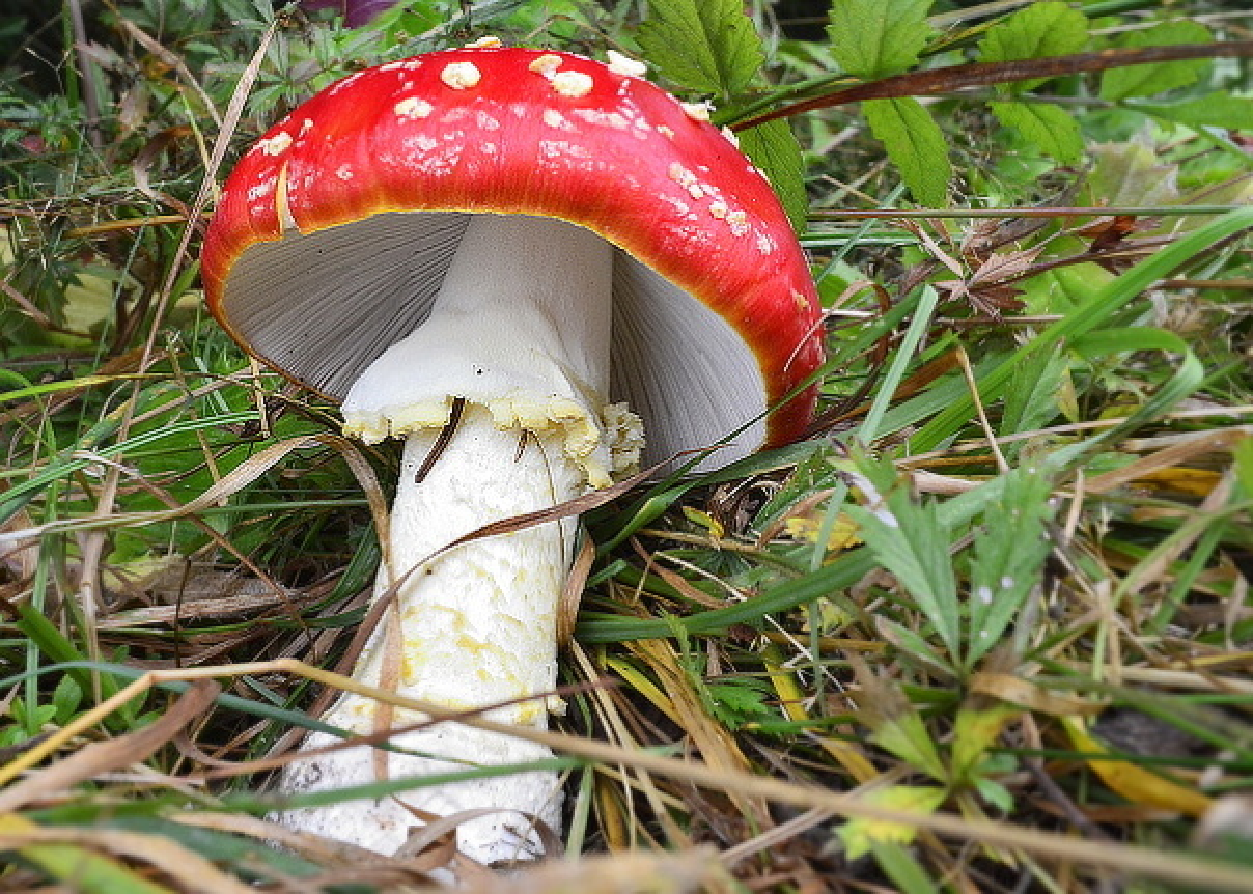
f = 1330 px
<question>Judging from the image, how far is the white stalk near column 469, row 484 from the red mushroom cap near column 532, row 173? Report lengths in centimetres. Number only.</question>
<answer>7.1</answer>
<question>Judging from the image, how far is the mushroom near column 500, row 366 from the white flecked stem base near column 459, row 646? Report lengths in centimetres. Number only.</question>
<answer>5.8</answer>
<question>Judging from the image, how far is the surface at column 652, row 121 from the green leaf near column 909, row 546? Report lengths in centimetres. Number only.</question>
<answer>9.5</answer>
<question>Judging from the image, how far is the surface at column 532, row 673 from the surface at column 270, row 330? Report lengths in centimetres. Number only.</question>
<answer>11.0</answer>
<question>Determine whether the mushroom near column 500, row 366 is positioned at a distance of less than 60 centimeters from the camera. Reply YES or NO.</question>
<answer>YES.</answer>
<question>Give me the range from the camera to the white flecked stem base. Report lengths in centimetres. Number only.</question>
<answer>26.2</answer>
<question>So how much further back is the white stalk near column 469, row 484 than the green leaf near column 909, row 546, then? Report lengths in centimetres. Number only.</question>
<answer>5.8</answer>
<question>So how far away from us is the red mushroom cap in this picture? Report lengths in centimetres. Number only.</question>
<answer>24.0</answer>
